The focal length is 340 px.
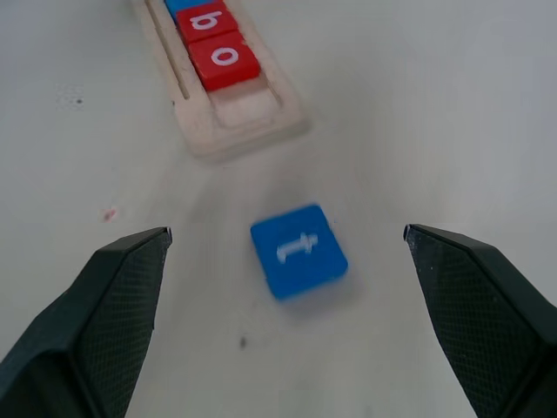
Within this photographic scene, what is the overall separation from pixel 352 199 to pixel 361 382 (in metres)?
0.08

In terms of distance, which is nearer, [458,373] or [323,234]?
[458,373]

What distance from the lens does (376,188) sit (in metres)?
0.17

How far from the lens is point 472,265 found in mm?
72

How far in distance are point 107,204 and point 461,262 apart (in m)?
0.16

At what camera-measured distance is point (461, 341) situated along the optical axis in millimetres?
75

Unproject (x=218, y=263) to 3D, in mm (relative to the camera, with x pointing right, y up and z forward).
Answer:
(-25, -24, 152)

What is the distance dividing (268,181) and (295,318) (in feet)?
0.22

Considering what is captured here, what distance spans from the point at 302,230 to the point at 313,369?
55mm

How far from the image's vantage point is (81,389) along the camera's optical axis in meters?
0.06

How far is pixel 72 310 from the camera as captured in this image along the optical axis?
6.0 cm

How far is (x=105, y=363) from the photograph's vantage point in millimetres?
62

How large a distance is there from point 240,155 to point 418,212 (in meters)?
0.09

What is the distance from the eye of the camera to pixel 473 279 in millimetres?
71

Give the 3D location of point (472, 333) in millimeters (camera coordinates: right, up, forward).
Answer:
(41, -26, 71)

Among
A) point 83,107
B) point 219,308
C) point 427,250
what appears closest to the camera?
point 427,250

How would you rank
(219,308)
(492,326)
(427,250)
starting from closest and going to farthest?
(492,326), (427,250), (219,308)

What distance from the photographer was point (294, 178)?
6.79 inches

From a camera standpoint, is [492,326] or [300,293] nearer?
[492,326]

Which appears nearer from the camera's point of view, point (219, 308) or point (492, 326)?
point (492, 326)

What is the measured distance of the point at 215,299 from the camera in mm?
145

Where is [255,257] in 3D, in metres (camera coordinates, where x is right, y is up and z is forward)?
(-0.008, -0.022, 0.153)

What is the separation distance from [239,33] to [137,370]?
19.4 cm
